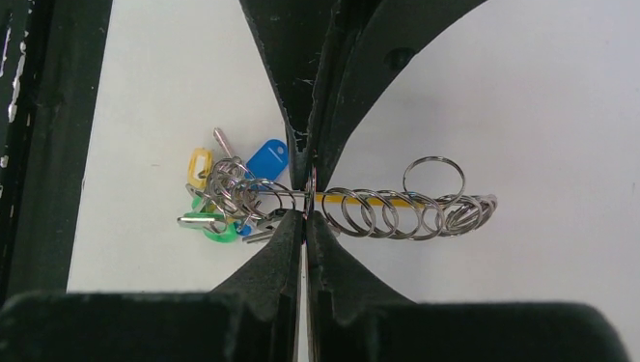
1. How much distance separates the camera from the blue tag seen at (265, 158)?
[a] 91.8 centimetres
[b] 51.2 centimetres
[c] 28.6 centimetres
c
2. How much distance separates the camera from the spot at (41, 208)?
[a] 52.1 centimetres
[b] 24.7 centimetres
b
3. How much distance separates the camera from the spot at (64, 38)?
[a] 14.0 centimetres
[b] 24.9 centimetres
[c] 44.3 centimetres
b
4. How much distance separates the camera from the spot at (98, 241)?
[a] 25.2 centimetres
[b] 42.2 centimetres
a
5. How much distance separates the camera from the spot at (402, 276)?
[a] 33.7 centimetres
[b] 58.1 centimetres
a
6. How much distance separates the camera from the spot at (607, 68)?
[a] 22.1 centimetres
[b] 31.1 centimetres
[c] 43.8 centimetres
c
